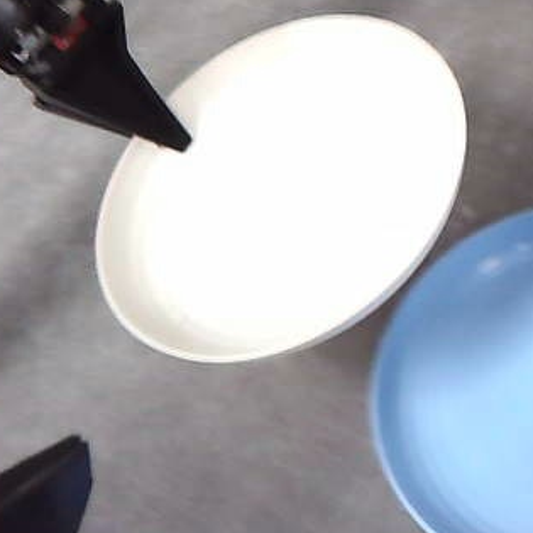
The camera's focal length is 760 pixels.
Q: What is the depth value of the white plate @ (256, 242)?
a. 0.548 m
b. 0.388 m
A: b
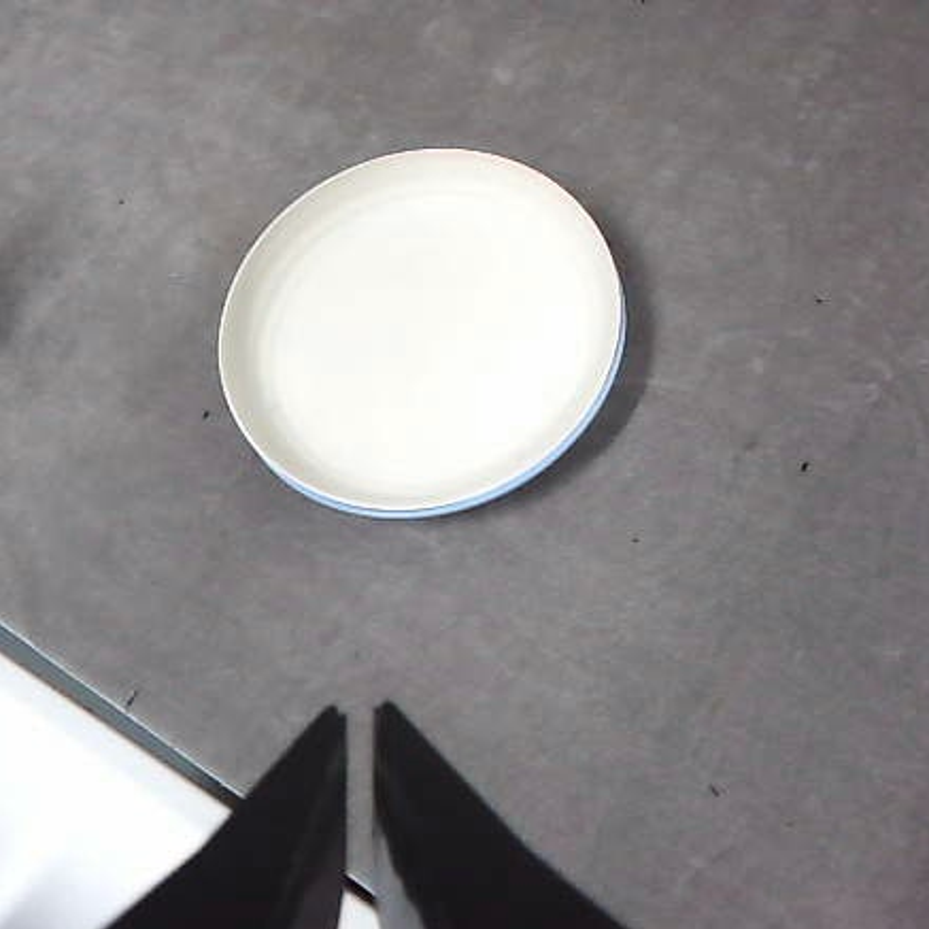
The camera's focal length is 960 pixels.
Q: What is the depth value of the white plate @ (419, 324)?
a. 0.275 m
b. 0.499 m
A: b
